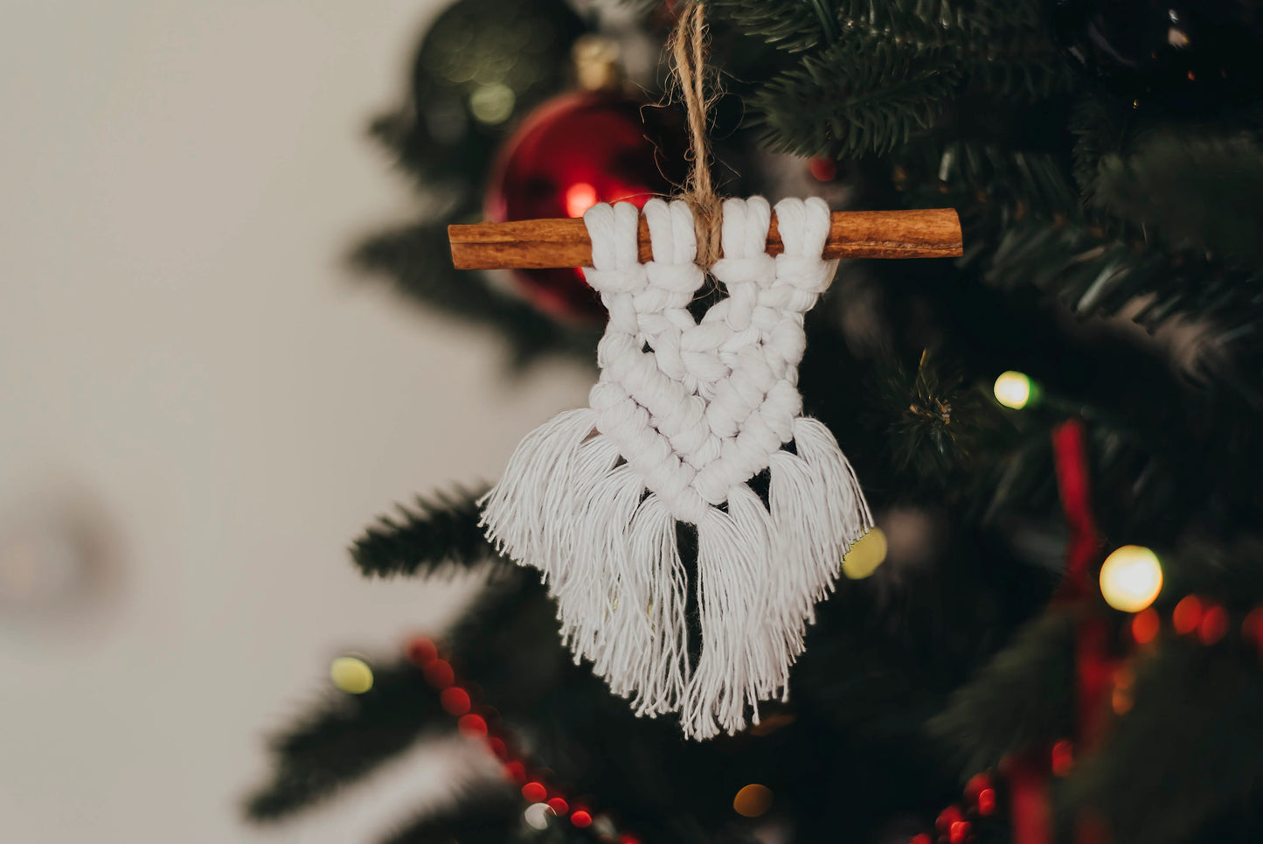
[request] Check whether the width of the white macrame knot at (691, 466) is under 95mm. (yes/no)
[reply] yes
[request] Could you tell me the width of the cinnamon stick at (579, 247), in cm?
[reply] 0.7
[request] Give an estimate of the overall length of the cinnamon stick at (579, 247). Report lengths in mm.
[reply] 88
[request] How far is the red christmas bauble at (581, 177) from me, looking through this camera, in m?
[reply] 0.173
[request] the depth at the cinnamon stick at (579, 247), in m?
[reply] 0.159
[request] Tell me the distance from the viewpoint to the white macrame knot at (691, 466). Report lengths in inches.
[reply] 6.5
